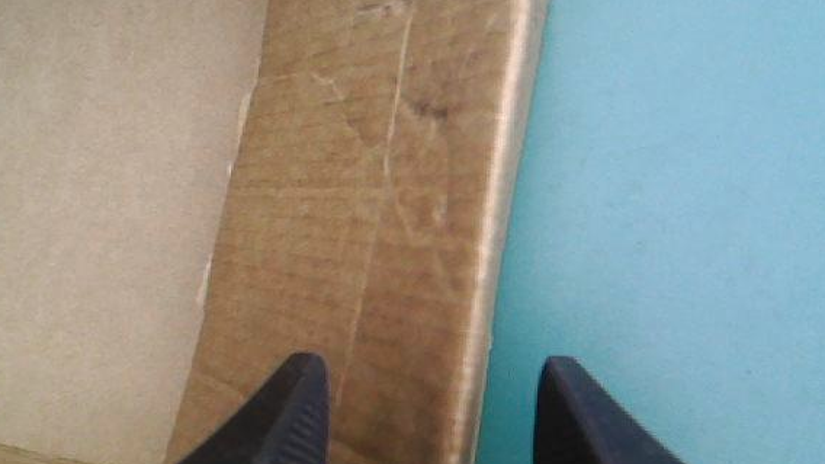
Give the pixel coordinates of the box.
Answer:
column 397, row 194
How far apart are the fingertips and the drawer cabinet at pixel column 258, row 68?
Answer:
I can't see the drawer cabinet here.
